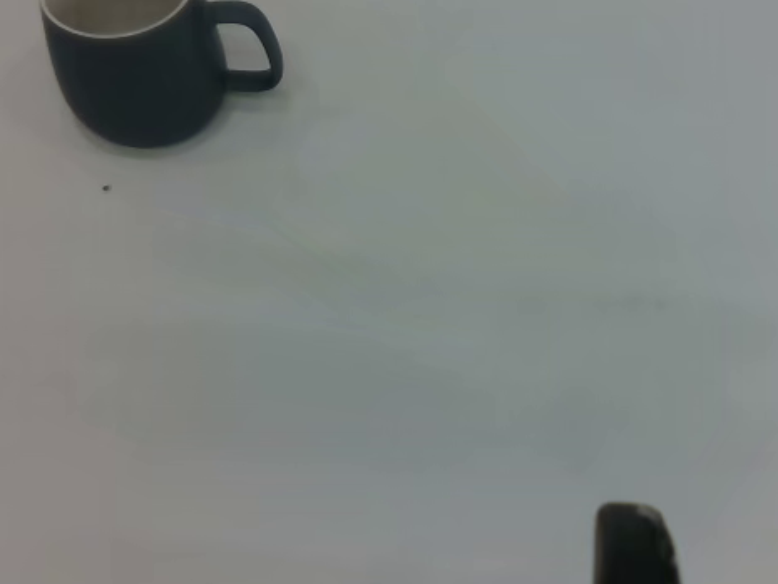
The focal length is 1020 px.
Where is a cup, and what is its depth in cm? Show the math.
Location: (129, 19)
Opposite edges: (58, 81), (217, 2)
Apparent span = sqrt((217 - 58)^2 + (81 - 2)^2) = 178 px
True span: about 9.9 cm
Depth = focal length * true span / apparent span = 1020 * 9.9 / 178 = 56.7 cm
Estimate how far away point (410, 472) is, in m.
0.507
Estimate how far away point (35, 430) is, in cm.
51.2
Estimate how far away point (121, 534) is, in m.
0.486
